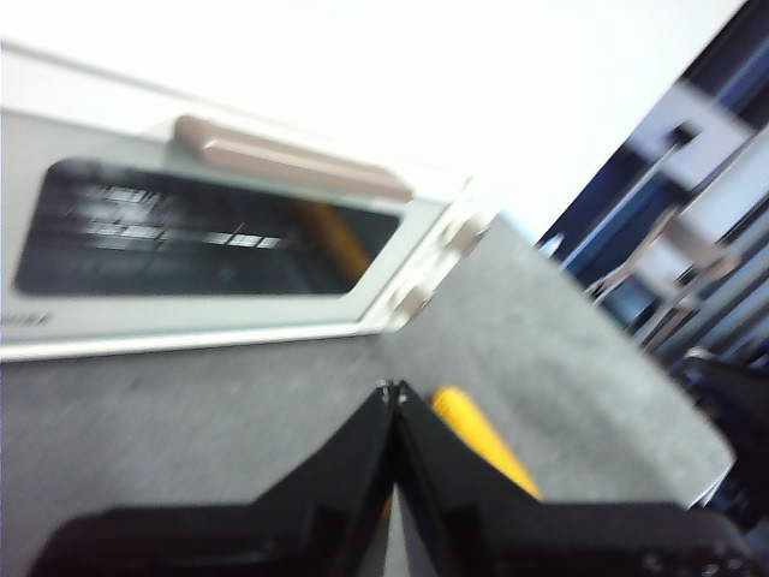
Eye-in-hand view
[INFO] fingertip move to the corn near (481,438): Right 7.1 centimetres / down 19.9 centimetres / forward 27.1 centimetres.
